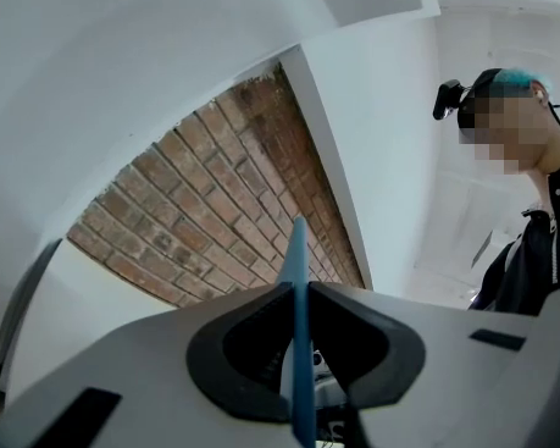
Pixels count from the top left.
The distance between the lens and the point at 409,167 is 96.1 cm.
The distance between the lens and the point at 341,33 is 30.4 cm.
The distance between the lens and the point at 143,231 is 40.3 cm.
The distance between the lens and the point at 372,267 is 113.2 cm.
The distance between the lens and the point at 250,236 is 61.2 cm.
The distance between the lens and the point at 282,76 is 44.1 cm.
